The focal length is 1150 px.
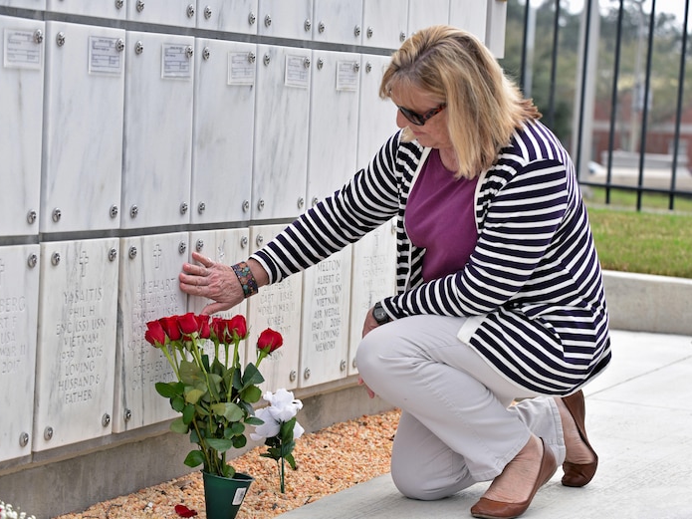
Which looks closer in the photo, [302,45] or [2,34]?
[2,34]

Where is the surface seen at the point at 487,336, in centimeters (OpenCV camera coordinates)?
(39, 21, 320)

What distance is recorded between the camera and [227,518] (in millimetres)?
3124

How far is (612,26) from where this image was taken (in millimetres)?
42311

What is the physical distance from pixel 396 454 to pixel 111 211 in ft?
3.64

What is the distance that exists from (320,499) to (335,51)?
1.51m

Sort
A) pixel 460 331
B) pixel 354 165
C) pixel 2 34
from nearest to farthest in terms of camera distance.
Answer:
1. pixel 2 34
2. pixel 460 331
3. pixel 354 165

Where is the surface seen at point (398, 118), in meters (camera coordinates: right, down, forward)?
(0.15, -0.40, 3.24)

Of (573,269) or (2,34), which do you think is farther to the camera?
(573,269)

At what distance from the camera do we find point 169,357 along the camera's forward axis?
3.10 metres

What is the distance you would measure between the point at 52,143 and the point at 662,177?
25.8 m

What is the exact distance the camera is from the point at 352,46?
400cm

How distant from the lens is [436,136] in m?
3.20

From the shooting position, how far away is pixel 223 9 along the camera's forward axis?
337 cm

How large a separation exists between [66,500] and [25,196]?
885 millimetres

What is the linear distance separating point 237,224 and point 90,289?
647 mm

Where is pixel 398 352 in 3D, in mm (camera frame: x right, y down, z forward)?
(147, 259, 3217)

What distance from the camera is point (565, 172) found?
317 cm

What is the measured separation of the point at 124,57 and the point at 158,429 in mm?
1100

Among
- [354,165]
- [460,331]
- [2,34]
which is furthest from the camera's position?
[354,165]

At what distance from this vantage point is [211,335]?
3117mm

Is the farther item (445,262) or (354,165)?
(354,165)

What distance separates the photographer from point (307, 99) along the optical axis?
3804mm
